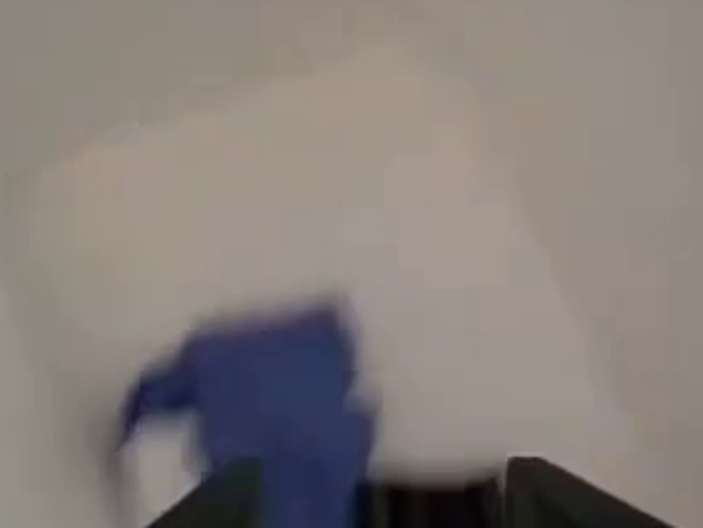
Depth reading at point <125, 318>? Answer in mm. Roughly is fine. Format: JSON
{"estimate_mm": 433}
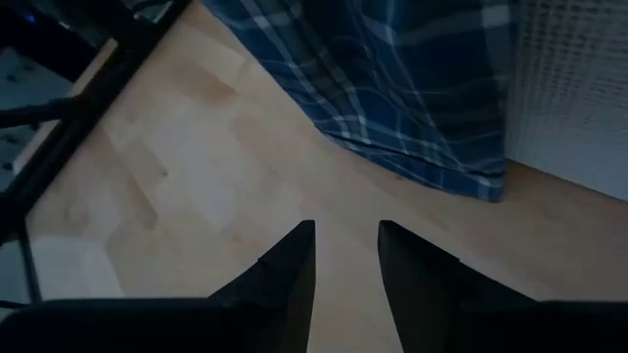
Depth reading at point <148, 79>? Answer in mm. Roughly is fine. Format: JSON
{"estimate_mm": 507}
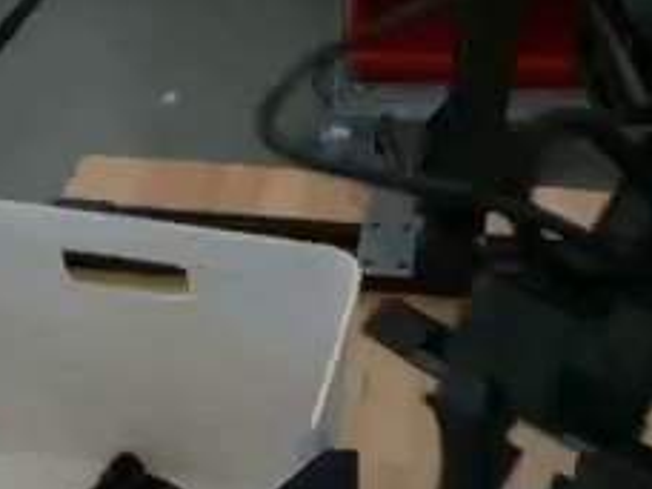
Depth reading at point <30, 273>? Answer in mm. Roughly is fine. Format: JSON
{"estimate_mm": 581}
